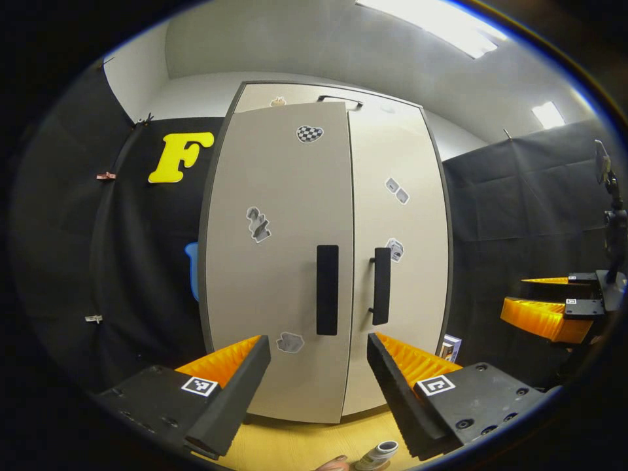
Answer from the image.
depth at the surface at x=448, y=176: 127.5 cm
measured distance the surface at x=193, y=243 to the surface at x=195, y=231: 5.9 cm
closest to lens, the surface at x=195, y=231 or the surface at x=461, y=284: the surface at x=195, y=231
